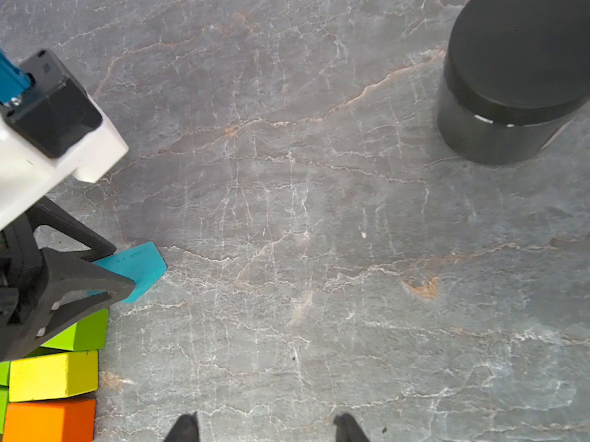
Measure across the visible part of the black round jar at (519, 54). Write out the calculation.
Real size ~ 7.0 cm
Opposite edges: (466, 4), (578, 109)
Apparent size = sqrt((578 - 466)**2 + (109 - 4)**2) = 154 px
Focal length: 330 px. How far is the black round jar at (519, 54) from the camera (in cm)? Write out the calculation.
Depth = focal length * real size / apparent size = 330 * 7.0 / 154 = 15.0 cm
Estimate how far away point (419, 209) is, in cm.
21.2
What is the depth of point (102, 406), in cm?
26.2
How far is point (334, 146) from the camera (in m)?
0.24
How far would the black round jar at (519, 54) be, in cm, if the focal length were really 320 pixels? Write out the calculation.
Depth = focal length * real size / apparent size = 320 * 7.0 / 154 = 14.5 cm
